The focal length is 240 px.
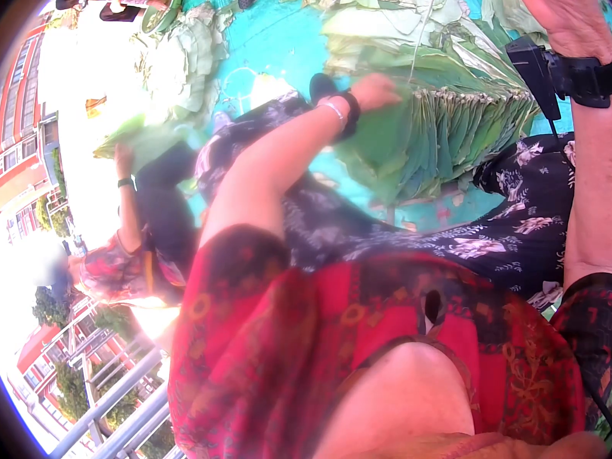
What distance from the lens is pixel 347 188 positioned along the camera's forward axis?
2.525ft

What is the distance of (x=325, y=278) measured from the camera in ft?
0.78

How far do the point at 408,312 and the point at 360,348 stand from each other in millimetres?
59

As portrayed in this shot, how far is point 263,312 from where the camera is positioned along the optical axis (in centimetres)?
15.3

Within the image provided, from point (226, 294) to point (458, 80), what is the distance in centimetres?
63.5

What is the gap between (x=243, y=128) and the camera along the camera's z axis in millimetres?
361

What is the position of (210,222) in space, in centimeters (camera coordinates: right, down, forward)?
(-11.1, -0.7, 25.8)

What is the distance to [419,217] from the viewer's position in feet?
2.30

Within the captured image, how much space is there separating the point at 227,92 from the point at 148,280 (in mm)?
837

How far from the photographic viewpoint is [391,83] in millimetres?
389

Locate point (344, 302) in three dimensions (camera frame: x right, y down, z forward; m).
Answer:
(0.034, 0.066, 0.205)

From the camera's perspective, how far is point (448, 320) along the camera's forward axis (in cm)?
17.1

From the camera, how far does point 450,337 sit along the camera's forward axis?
0.16m

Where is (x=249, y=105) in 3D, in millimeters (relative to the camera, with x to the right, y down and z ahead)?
(-239, -496, 844)

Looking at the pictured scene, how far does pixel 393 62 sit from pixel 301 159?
436 mm

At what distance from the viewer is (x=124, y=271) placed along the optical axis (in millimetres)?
644
